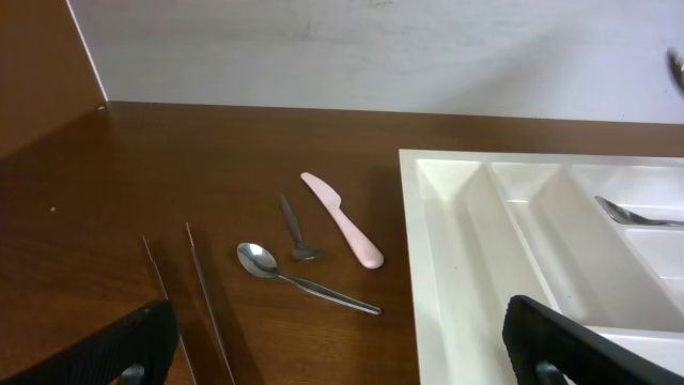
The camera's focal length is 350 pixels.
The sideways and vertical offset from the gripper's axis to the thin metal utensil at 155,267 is 17.6 centimeters to the left and 13.3 centimeters down.
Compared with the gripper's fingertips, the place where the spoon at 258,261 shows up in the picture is higher.
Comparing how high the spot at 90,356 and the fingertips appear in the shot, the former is lower.
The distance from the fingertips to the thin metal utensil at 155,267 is 29.0 centimeters.
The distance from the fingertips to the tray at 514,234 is 24.4 centimeters.
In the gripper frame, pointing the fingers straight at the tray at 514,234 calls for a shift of 14.5 centimeters to the right and 8.7 centimeters down.
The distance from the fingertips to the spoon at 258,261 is 24.7 centimeters.
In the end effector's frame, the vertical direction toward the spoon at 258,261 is down.
